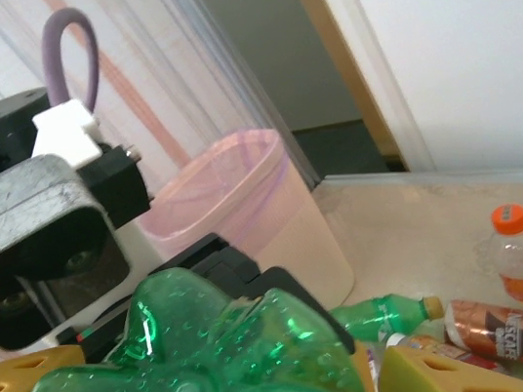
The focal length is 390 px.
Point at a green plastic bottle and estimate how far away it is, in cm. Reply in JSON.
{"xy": [381, 317], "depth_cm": 52.6}
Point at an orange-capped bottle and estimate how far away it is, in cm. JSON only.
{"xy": [517, 247], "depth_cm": 40.0}
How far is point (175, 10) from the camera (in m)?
0.84
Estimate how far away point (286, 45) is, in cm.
280.3
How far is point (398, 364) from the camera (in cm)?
8.7
